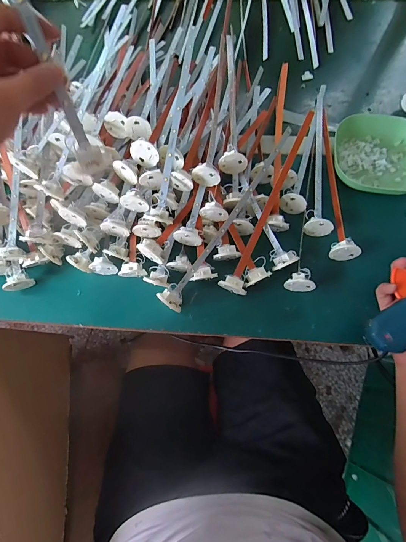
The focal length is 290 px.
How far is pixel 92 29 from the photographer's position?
0.622 meters

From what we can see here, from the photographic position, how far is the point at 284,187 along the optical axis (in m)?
0.451

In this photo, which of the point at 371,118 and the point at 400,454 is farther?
the point at 371,118

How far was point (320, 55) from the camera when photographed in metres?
0.581

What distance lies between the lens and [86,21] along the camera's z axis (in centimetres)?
62.6

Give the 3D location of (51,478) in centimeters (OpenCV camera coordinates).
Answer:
(-25.1, 34.1, 47.4)

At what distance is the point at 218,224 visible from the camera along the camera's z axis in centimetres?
41.6

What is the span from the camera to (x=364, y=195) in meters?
0.449

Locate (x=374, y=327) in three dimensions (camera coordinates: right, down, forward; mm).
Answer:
(199, 65, 347)

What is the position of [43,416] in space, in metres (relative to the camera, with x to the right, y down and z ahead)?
(-0.272, 0.246, 0.488)

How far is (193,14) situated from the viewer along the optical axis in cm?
61.9

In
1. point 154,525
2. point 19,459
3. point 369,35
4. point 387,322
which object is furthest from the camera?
point 369,35

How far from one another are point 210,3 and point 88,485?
3.639ft

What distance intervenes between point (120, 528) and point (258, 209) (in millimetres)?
499

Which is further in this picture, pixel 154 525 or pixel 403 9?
pixel 403 9

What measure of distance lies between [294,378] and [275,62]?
0.600m

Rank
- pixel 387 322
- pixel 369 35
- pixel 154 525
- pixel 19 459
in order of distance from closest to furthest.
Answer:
pixel 387 322 → pixel 154 525 → pixel 19 459 → pixel 369 35

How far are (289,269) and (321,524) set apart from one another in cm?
35.4

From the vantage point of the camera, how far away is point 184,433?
48.2cm

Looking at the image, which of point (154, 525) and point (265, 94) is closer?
point (154, 525)

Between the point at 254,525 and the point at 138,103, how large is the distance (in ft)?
1.987

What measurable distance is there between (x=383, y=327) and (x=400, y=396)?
0.097 m

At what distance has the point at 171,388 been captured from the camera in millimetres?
519
